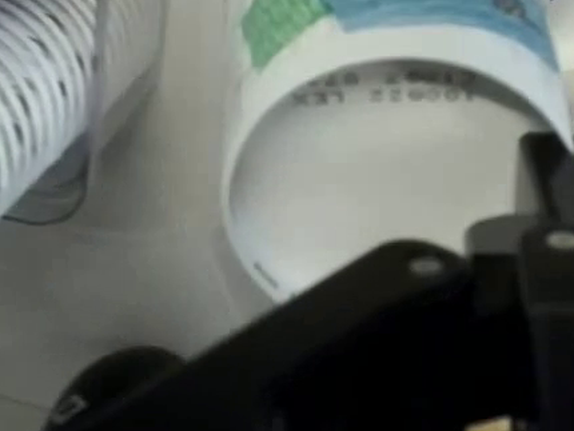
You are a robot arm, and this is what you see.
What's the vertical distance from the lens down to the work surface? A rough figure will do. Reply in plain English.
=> The camera is at 459 mm.
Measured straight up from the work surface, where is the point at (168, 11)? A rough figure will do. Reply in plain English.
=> It's 0 mm up.
